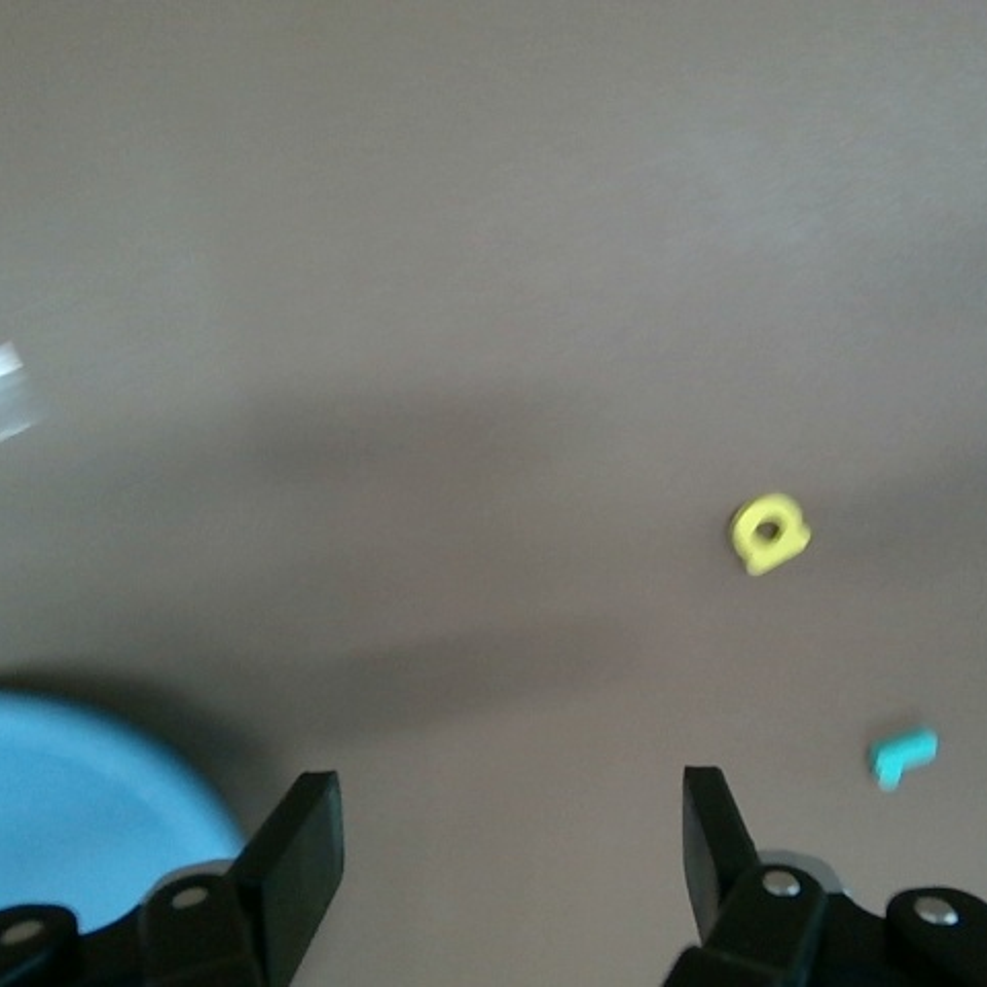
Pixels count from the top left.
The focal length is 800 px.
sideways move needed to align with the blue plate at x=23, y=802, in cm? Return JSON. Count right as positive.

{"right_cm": -20.4}

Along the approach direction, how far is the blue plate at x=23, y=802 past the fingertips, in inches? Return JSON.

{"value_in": 5.6}

